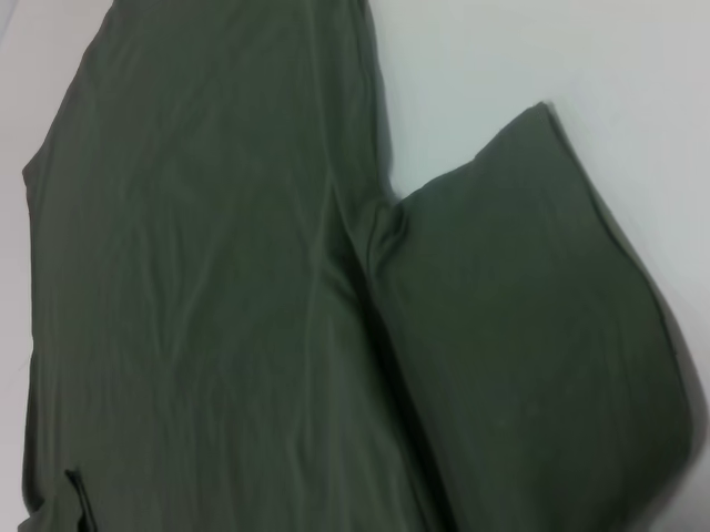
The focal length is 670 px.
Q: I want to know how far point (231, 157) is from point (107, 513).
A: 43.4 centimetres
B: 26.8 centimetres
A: B
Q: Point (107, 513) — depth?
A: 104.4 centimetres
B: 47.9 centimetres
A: B
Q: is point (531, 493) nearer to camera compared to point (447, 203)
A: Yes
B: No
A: A
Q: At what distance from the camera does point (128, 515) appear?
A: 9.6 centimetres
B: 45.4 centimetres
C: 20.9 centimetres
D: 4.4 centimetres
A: B
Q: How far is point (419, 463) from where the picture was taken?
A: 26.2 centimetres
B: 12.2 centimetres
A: A
